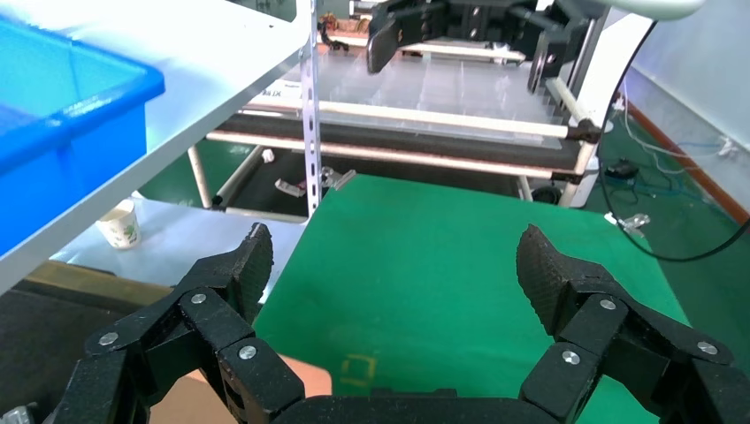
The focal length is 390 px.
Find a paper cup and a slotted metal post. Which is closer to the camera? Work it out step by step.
Paper cup: pixel (118, 227), depth: about 74.1 cm
Slotted metal post: pixel (308, 53), depth: about 56.4 cm
Depths: 56.4 < 74.1
Answer: slotted metal post
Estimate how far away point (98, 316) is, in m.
0.587
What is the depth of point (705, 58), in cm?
262.8
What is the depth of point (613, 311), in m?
0.103
